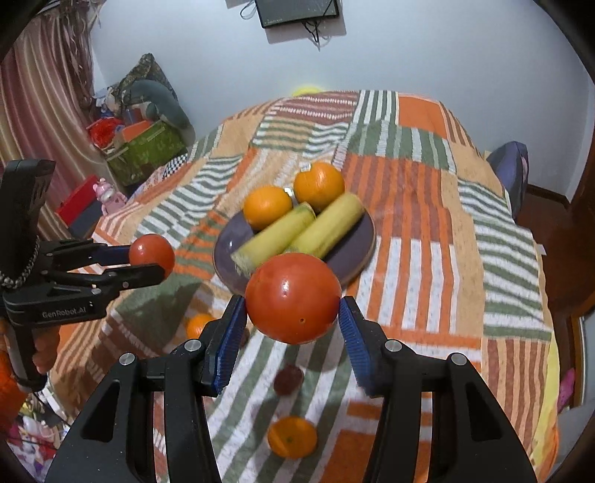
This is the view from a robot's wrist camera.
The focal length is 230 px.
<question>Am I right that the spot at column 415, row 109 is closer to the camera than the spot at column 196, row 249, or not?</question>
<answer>No</answer>
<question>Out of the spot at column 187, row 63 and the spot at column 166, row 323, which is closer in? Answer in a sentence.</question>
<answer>It's the spot at column 166, row 323.</answer>
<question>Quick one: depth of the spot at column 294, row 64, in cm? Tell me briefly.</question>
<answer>Roughly 94.9 centimetres from the viewpoint.</answer>
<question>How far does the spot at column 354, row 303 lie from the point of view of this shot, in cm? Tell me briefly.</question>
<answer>Maybe 10.9 centimetres.</answer>
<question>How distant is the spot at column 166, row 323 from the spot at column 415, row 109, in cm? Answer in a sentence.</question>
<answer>They're about 63.6 centimetres apart.</answer>
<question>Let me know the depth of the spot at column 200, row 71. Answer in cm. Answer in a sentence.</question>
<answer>It's about 104.8 centimetres away.</answer>
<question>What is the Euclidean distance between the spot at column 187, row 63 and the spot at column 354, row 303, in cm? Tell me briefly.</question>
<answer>About 164.5 centimetres, straight-line.</answer>
